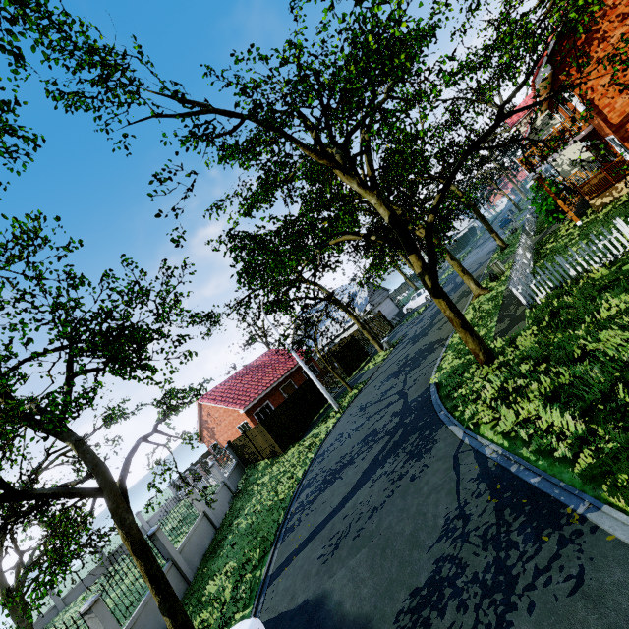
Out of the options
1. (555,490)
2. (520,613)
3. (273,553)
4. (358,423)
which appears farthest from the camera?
(358,423)

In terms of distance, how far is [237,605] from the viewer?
334 inches

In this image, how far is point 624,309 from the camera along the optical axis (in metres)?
7.34

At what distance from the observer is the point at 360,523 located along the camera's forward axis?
7934 mm

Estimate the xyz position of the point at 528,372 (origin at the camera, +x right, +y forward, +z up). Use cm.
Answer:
(517, 760, -141)

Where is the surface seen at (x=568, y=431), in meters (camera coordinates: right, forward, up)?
(4.71, 5.84, -2.18)

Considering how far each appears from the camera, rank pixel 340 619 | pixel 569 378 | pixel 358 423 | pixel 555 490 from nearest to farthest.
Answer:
1. pixel 555 490
2. pixel 340 619
3. pixel 569 378
4. pixel 358 423

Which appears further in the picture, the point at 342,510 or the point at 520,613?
the point at 342,510

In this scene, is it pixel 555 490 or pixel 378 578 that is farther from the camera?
pixel 378 578

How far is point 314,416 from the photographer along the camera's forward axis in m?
22.7

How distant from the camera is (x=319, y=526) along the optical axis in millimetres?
9250

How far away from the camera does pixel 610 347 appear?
672cm

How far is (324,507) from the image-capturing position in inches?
396

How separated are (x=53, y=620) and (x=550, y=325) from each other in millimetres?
41598

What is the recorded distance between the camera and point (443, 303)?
33.1 ft

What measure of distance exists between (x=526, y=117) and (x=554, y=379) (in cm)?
3392

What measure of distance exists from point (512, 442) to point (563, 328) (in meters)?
3.82

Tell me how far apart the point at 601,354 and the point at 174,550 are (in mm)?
15848

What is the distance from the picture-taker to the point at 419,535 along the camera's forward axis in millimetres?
6207

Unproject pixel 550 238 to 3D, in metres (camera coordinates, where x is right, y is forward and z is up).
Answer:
(14.03, 18.67, 4.52)

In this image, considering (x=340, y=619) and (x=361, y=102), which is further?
(x=361, y=102)

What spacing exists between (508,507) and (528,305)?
8811 millimetres

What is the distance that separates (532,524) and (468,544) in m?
1.09
